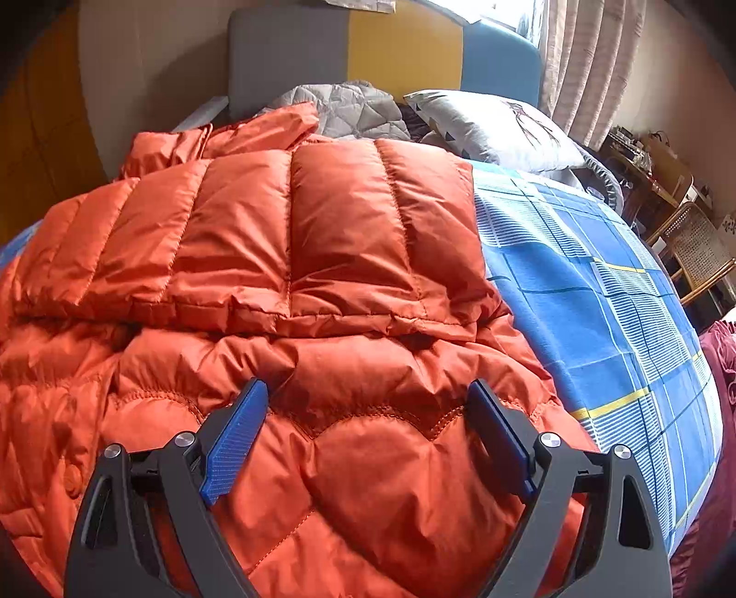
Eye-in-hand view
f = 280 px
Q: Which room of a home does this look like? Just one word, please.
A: Bedroom
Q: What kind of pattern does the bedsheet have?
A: Plaid checks and stripes
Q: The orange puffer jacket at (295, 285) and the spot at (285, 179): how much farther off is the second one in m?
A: The spot at (285, 179) is more remote from the camera than the orange puffer jacket at (295, 285) by 0.030 metres.
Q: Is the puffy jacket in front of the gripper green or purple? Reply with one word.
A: Orange
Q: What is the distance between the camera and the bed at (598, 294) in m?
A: In this image, the depth of the bed at (598, 294) is roughly 0.207 metres.
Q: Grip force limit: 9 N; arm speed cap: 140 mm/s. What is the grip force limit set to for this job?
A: 9 N
